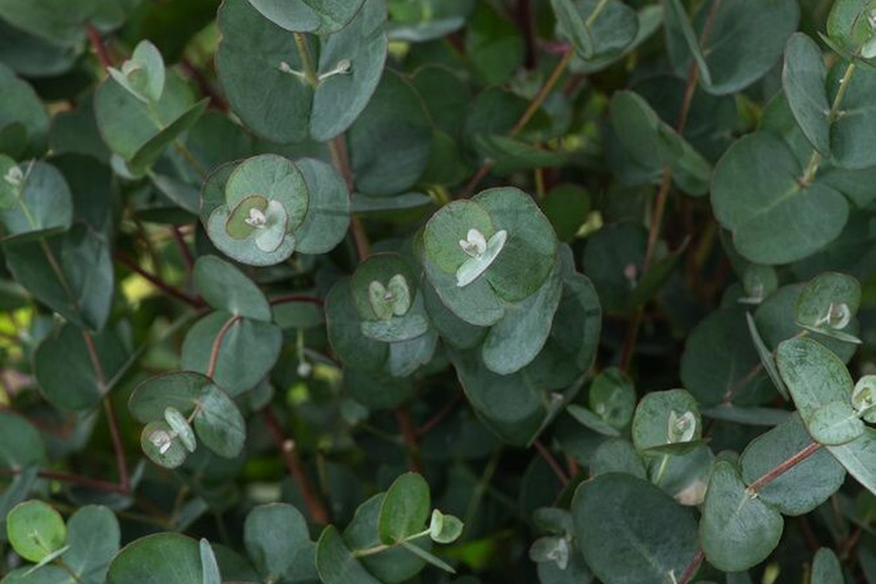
Prompt: Please work out how wide the juvenile eucalyptus leaf at (736, 522) is.
[A] 31 mm [B] 53 mm [C] 18 mm
Response: [A] 31 mm

Prompt: Please work out how wide the red stem at (295, 468) is. Use millimetres.
Response: 5 mm

Prompt: Please work out how wide the round green leaf at (772, 201) is.
[A] 29 mm [B] 43 mm
Response: [B] 43 mm

Prompt: Estimate the camera's range to the reddish branch at (350, 183).
[A] 2954 mm [B] 1076 mm [C] 649 mm [D] 1783 mm
Response: [C] 649 mm

Prompt: Any idea how far the red stem at (295, 468) is from the reddish branch at (350, 183)?
[A] 132 mm [B] 28 mm [C] 79 mm [D] 47 mm
Response: [A] 132 mm

Prompt: distance from camera to the thin twig at (108, 412)?
[A] 85 mm [B] 351 mm [C] 710 mm [D] 173 mm
Response: [C] 710 mm

